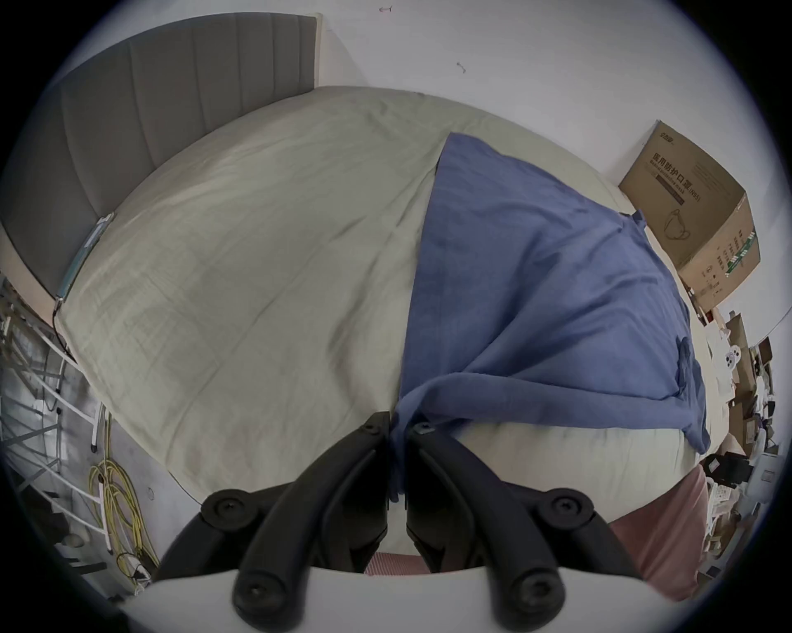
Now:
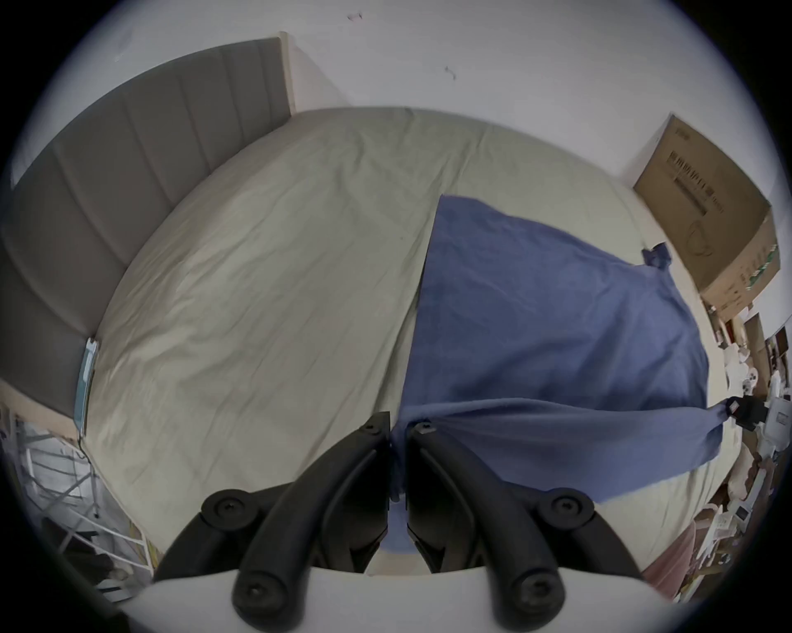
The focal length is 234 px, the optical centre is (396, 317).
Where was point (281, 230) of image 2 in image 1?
[323, 133]
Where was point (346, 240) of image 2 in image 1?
[379, 140]
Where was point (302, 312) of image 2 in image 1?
[346, 163]
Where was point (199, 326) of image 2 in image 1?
[243, 174]
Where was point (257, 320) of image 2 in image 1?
[305, 166]
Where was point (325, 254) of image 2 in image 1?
[363, 144]
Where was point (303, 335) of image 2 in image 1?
[347, 172]
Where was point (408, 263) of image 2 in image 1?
[429, 155]
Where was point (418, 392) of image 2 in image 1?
[445, 205]
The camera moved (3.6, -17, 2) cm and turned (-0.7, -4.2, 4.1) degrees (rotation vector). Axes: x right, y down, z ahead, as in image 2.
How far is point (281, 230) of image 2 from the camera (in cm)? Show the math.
Same point in image 1: (323, 133)
Lens distortion: too large to triangulate
Depth ≈ 26.5 cm
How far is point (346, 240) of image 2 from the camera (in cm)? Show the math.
Same point in image 1: (379, 140)
Lens distortion: too large to triangulate
Depth ≈ 25.6 cm
